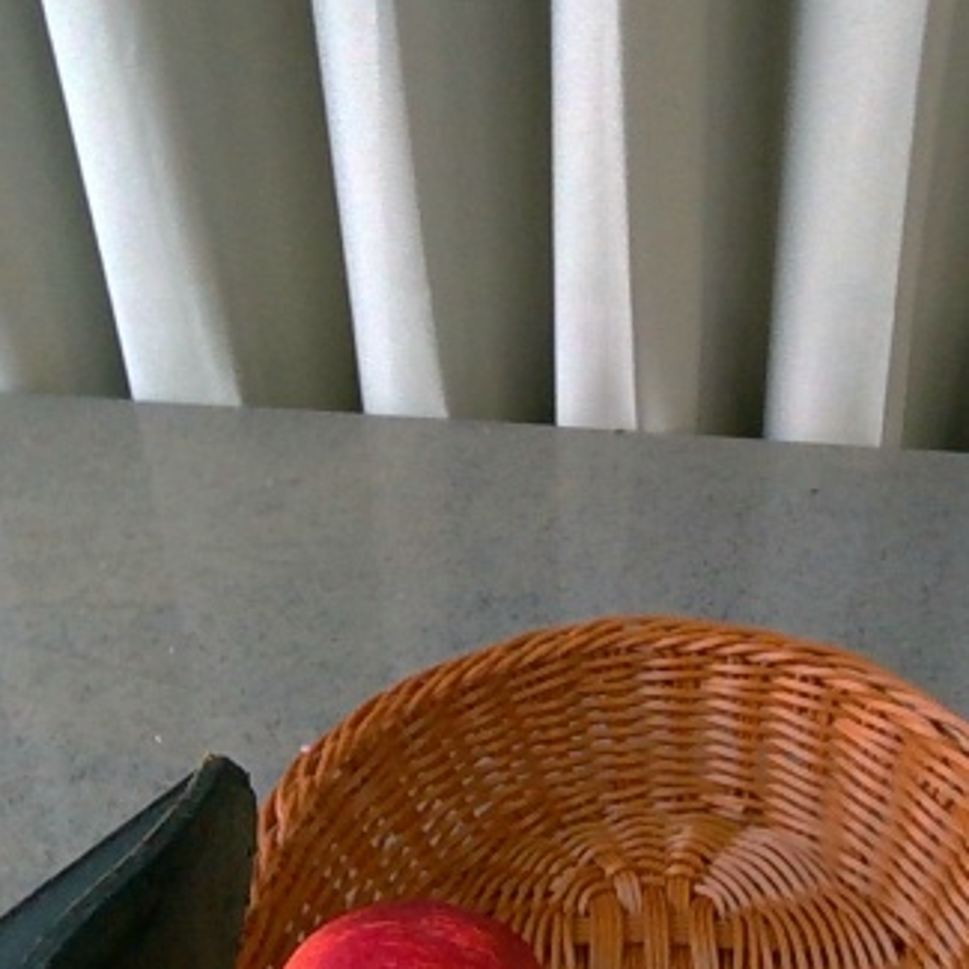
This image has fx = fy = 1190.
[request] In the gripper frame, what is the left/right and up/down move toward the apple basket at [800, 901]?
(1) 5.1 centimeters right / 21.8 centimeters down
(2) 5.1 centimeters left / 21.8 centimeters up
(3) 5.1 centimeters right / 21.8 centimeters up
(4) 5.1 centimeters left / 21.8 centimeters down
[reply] 1
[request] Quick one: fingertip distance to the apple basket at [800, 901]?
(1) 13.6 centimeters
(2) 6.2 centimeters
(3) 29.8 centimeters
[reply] 3
